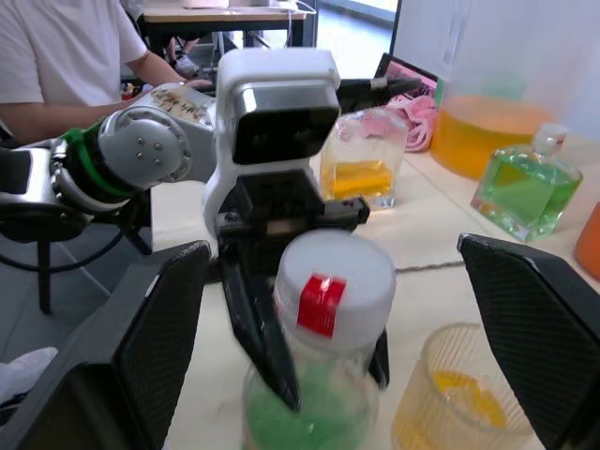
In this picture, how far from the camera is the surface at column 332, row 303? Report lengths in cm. ~10.7 centimetres
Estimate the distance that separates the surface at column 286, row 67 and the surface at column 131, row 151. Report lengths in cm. ~15.2 centimetres
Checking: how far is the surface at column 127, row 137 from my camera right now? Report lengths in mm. ~241 millimetres
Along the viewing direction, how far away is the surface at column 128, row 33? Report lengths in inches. ~38.6 inches
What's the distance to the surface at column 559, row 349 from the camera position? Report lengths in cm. ~6.5 centimetres
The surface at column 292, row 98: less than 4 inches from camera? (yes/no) no
